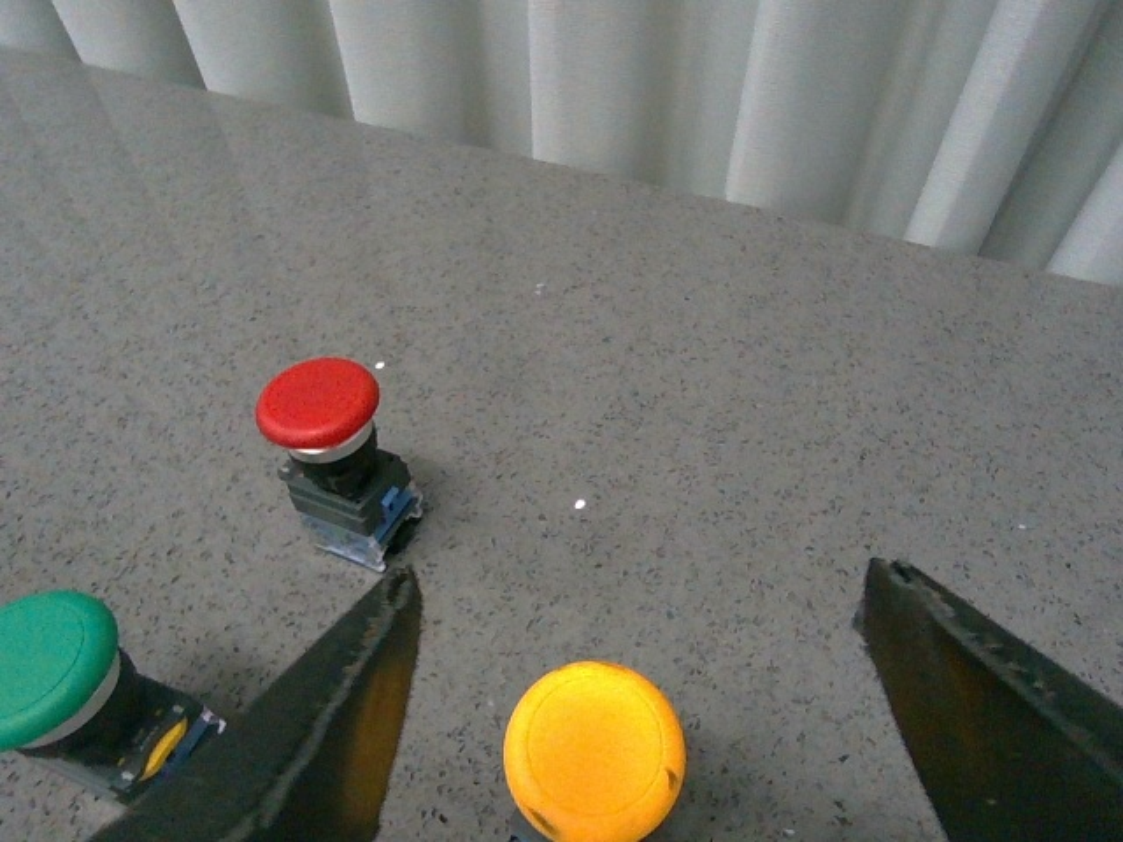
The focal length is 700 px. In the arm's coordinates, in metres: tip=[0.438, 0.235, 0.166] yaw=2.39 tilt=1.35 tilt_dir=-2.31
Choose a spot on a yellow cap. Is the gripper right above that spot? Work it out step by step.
Yellow cap: pixel (593, 753)
Where the gripper would land: (609, 764)
Gap right in the image ≈ -0.003 m
Gap up in the image ≈ 0.003 m
Image right, in the arm's axes = (cos(yaw), sin(yaw)) = (cos(2.39), sin(2.39)) = (-0.731, 0.683)
Image up, in the arm's axes = (-sin(yaw), cos(yaw)) = (-0.683, -0.731)
Move = gap right × image right + gap up × image up = -0.003 × (-0.731, 0.683) + 0.003 × (-0.683, -0.731) = (0.000, -0.004) m
New position = tip + move = (0.438, 0.235) + (0.000, -0.004) = (0.438, 0.231) m
Distance to move = √(0.000² + (-0.004)²) = 0.004 m
Lined up (within 0.02 m)? 0.004 < 0.02, so yes
